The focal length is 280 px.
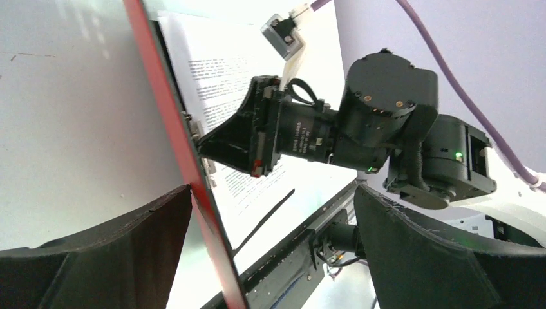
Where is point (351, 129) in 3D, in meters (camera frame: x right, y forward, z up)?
(0.065, 0.236, 0.021)

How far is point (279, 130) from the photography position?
0.271 metres

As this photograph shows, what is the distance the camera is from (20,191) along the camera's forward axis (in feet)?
0.711

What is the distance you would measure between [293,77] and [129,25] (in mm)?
187

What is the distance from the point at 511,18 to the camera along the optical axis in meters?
0.632

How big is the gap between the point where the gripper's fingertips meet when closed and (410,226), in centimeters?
7.6

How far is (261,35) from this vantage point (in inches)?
19.14

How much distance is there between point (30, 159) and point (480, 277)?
11.59 inches

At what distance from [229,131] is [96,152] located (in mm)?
128

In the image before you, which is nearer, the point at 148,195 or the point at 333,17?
the point at 148,195

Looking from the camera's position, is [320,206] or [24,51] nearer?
[24,51]

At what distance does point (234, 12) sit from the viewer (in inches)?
17.10

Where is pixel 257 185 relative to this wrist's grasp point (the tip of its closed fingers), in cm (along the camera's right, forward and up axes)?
(-2.8, 30.6, -3.2)

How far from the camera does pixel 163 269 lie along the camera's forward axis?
11.0 cm

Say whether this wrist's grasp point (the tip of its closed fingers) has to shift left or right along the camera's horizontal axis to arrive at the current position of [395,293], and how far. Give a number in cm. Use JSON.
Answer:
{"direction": "right", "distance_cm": 4.5}

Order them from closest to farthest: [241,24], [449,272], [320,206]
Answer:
[449,272] < [241,24] < [320,206]

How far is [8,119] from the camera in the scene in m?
0.214

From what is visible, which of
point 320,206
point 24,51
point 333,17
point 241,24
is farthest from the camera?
point 333,17

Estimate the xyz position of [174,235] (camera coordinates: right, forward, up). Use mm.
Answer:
(-45, 123, -36)

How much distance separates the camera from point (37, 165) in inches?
8.90

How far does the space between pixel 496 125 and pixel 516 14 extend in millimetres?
255

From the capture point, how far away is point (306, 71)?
620 millimetres

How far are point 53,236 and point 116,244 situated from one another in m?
0.214

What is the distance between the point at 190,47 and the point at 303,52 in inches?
6.96

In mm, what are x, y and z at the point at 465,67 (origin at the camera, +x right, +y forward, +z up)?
(486, 699, 223)

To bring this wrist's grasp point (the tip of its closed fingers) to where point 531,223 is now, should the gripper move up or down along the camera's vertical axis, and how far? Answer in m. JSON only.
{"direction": "down", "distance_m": 0.056}

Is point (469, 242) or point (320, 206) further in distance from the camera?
point (320, 206)
